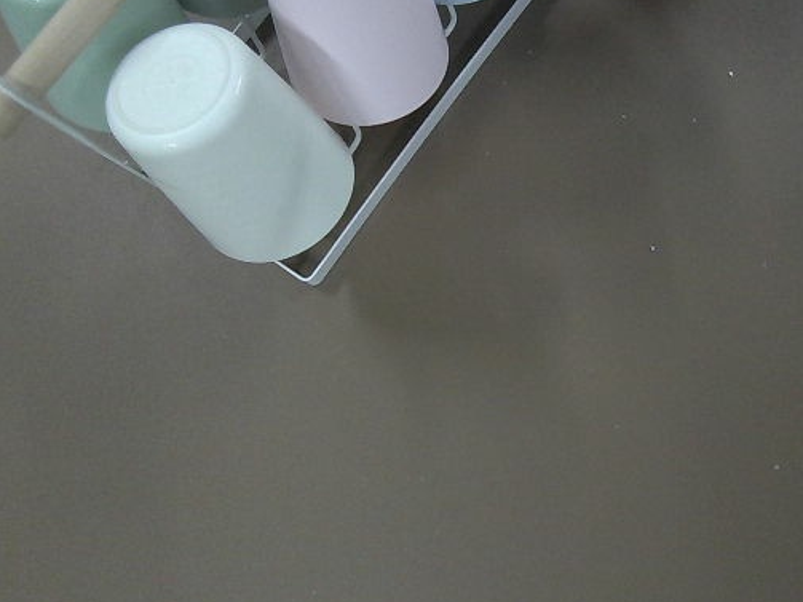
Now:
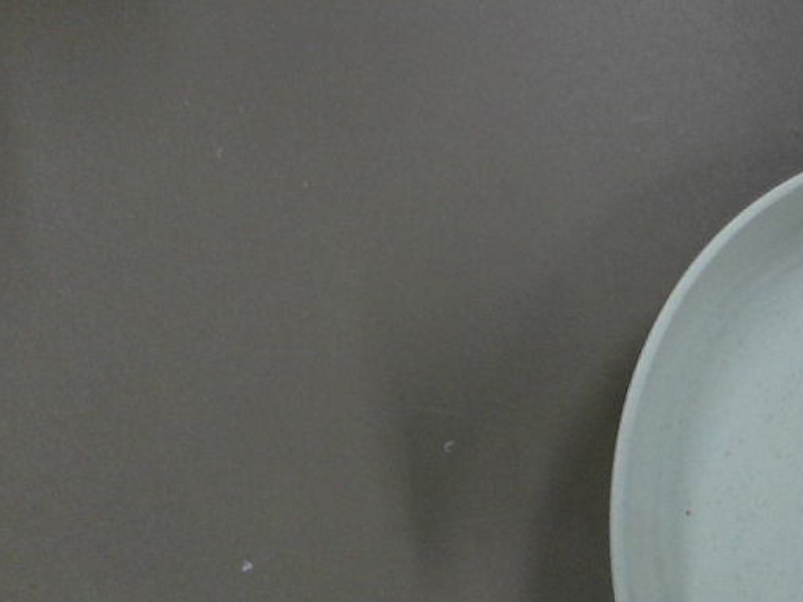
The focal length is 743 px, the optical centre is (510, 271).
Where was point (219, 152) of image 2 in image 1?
[765, 263]
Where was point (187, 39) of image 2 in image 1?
[749, 201]
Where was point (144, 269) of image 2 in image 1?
[729, 318]
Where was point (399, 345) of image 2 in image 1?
out of view
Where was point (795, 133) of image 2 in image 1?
out of view
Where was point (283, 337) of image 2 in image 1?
[794, 360]
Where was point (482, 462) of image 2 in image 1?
out of view
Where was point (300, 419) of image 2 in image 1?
[802, 401]
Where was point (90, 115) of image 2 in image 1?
[703, 238]
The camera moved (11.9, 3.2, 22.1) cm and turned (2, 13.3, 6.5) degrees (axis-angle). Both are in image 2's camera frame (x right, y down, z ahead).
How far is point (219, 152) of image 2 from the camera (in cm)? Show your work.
Match in image 1: (765, 263)
Lens distortion: small
With the camera's turn undone = (765, 263) rotated by (-2, -13.3, -6.5) degrees = (583, 271)
Shift in x = 583 − 219 = 364 px
Pixels from centre = 583 − 510 = 73 px
Depth = (focal length × move right − pixels from centre × move ahead) / shift = (743 × 11.9 − 73 × 22.1) / 364 = (8841.7 − 1613.3) / 364 = 7228.4 / 364 = 19.9 cm
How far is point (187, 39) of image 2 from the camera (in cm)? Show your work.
Match in image 1: (749, 201)
Lens distortion: small
With the camera's turn undone = (749, 201) rotated by (-2, -13.3, -6.5) degrees = (561, 214)
Shift in x = 561 − 187 = 374 px
Pixels from centre = 561 − 510 = 51 px
Depth = (focal length × move right − pixels from centre × move ahead) / shift = (743 × 11.9 − 51 × 22.1) / 374 = (8841.7 − 1127.1) / 374 = 7714.6 / 374 = 20.6 cm
